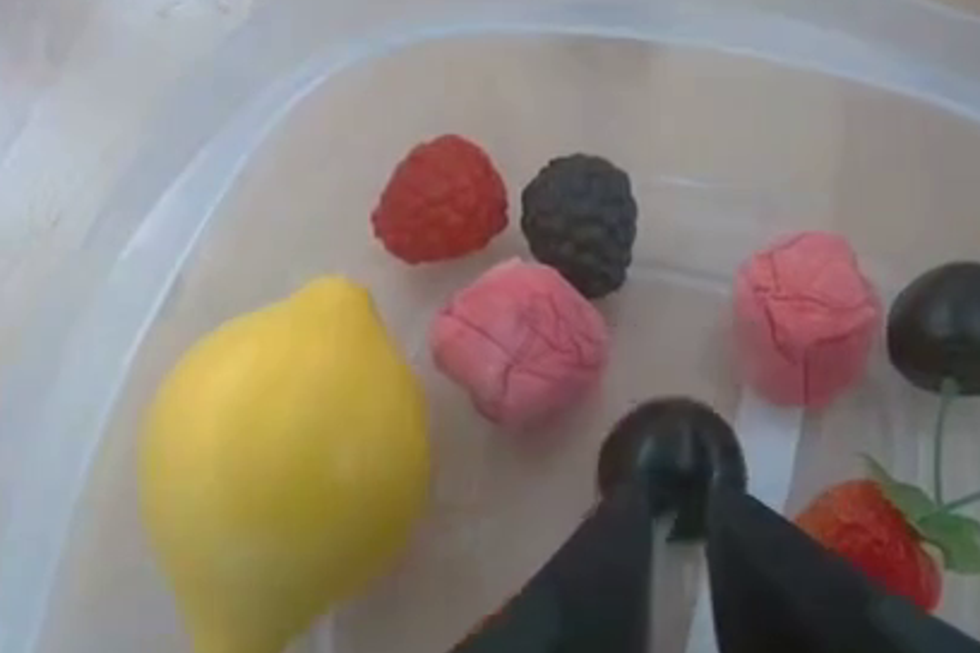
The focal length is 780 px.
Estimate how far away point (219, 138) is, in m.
0.187
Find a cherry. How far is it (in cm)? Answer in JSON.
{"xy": [959, 325], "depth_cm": 14.0}
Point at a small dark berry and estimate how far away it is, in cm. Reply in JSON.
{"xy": [668, 442], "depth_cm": 12.9}
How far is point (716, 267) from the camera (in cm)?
17.3
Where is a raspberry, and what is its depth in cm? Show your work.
Position in the image: (438, 198)
Endpoints: (387, 250), (491, 161)
Span in the image = sqrt((491 - 387)^2 + (250 - 161)^2) = 137 px
True span: about 2.7 cm
Distance from the camera = focal length * true span / span in the image = 780 * 2.7 / 137 = 15.4 cm
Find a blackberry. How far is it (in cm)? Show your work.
Position in the image: (580, 217)
Endpoints: (534, 179), (630, 254)
Span in the image = sqrt((630 - 534)^2 + (254 - 179)^2) = 122 px
True span: about 2.3 cm
Distance from the camera = focal length * true span / span in the image = 780 * 2.3 / 122 = 14.7 cm
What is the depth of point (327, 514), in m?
0.116
